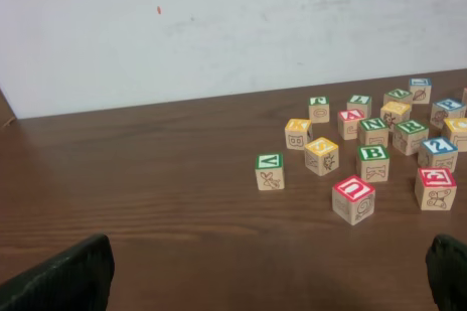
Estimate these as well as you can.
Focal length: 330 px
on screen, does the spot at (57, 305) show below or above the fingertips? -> Below
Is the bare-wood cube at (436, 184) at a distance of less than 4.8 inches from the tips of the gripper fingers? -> Nope
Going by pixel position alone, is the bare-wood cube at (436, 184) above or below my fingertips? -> Above
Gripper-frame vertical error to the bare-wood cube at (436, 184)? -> Down: 4.0 inches
